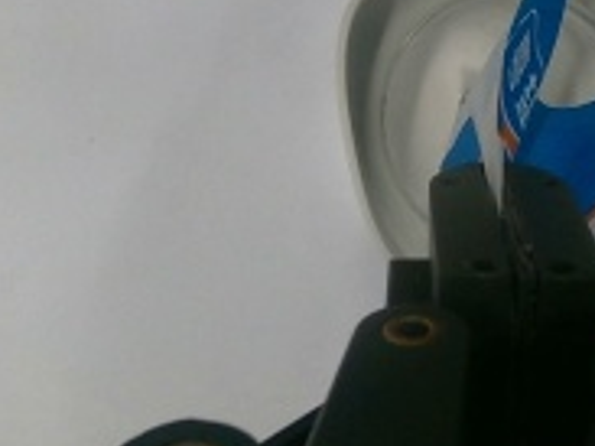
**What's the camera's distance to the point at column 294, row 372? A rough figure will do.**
Approx. 25 centimeters.

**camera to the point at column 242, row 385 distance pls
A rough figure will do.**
Approx. 26 centimeters.

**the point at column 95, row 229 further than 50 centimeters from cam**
No.

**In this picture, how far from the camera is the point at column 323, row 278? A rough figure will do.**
Approx. 25 centimeters.

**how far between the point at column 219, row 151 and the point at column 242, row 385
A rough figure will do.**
Approx. 8 centimeters.

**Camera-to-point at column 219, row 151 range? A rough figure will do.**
Approx. 25 centimeters.

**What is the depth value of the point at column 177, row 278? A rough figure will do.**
Approx. 26 centimeters.

